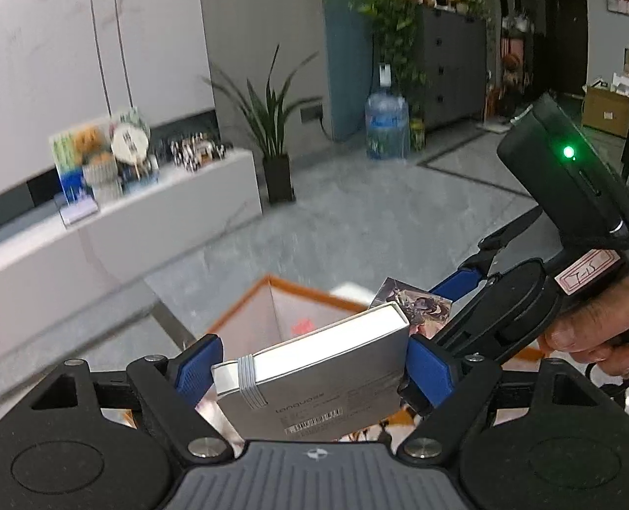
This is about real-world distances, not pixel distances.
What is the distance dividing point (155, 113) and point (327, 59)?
1076 millimetres

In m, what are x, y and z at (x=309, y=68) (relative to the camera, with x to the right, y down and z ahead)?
(-0.031, -1.053, 1.887)

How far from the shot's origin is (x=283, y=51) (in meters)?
1.725

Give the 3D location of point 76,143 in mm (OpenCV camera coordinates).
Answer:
(-906, -424, 1139)

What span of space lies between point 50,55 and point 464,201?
1.940m

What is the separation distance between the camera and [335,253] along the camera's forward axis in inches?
54.35

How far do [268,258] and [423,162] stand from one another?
1.244 metres

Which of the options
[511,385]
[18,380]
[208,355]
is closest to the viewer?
[511,385]

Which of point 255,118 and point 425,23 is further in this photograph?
point 425,23

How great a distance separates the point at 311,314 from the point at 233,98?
1455mm

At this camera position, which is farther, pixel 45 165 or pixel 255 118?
pixel 255 118

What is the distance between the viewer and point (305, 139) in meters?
2.071

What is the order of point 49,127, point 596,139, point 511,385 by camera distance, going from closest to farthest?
1. point 511,385
2. point 49,127
3. point 596,139

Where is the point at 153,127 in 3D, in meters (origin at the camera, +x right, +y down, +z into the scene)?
(-0.701, -0.556, 1.424)

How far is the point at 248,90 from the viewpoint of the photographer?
165.9 centimetres

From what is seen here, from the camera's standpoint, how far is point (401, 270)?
1262 mm

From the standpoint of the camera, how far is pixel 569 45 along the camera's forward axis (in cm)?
388.9

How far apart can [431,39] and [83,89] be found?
2.040 meters

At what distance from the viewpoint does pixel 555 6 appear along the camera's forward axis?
12.389 ft

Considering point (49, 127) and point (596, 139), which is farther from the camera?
point (596, 139)

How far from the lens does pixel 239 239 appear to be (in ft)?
5.000

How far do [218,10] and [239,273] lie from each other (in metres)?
1.220

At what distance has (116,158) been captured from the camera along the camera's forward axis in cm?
124.3
